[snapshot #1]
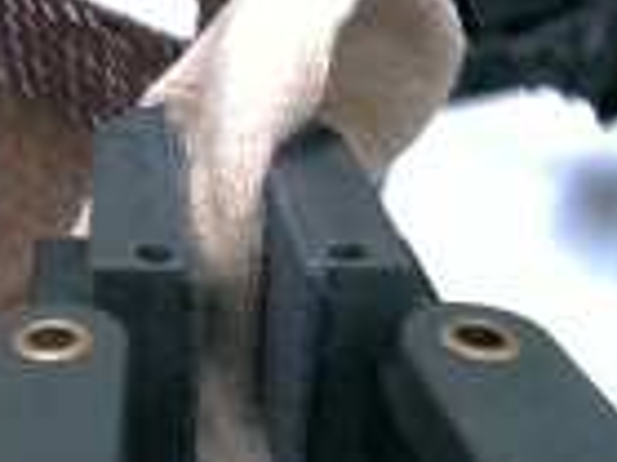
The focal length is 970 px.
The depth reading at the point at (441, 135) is 499 millimetres.
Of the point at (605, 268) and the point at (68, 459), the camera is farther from the point at (605, 268).
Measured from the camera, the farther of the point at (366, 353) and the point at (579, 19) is the point at (579, 19).
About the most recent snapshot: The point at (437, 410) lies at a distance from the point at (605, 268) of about 381 millimetres.
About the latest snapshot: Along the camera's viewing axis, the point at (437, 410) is 70 millimetres out.
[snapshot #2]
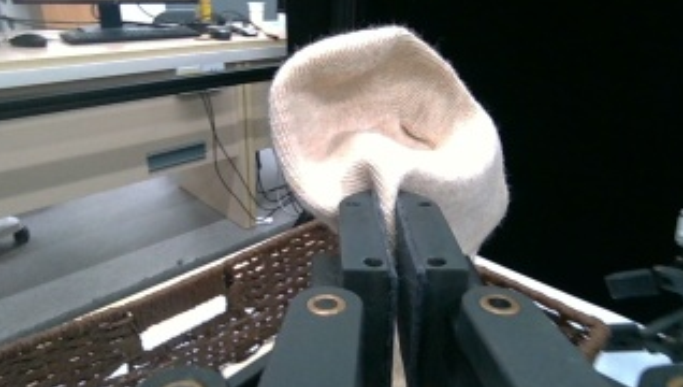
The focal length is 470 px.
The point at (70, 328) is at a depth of 317 millimetres.
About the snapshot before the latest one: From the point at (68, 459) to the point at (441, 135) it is 450 millimetres.
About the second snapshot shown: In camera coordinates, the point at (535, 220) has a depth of 1448 millimetres.
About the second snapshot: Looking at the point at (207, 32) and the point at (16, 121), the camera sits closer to the point at (16, 121).
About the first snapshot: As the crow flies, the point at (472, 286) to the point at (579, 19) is 112 millimetres.
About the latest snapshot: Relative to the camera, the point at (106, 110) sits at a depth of 1426 millimetres.
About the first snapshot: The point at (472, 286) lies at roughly 410 millimetres from the camera.
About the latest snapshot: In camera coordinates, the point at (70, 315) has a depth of 1440 millimetres.
